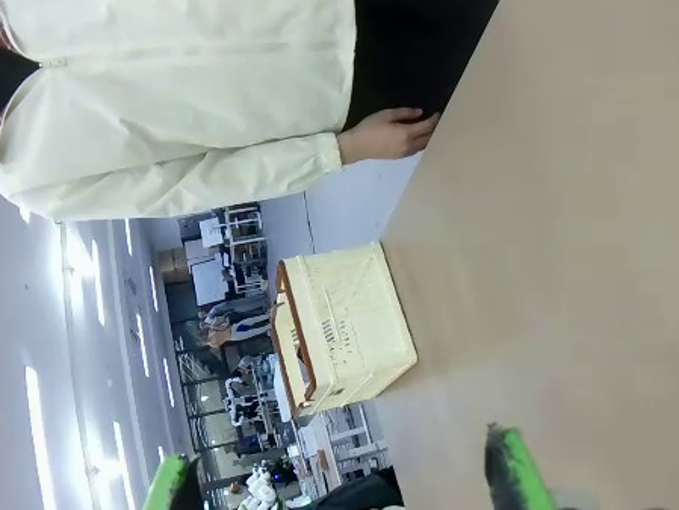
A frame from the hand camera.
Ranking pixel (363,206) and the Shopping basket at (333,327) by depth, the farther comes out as pixel (363,206).
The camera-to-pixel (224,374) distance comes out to 482 centimeters.
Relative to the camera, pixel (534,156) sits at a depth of 55 centimeters.
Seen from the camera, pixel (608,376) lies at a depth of 48 centimeters.
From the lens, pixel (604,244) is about 46 centimeters away.
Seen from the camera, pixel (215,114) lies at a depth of 72 centimeters.
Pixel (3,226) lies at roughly 332 centimeters from the camera.
